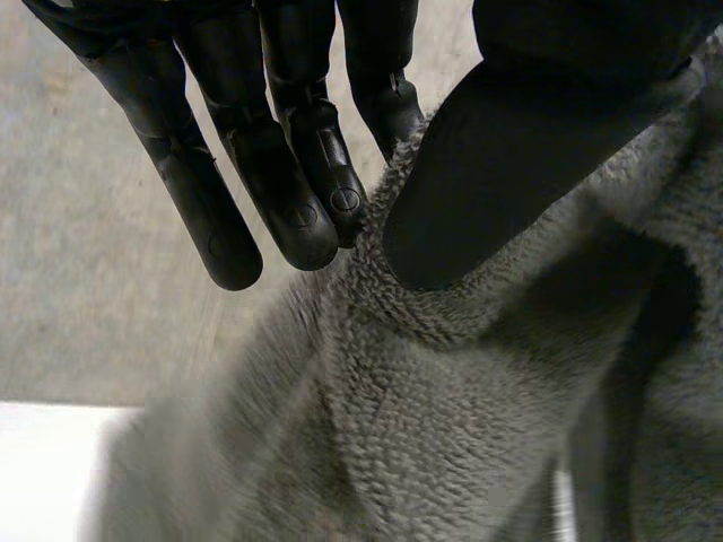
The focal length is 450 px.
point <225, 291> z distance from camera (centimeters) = 67.3
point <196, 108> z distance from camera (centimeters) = 61.3
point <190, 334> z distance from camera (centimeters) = 65.9
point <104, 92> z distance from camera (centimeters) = 56.4
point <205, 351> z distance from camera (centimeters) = 67.3
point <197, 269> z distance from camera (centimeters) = 64.9
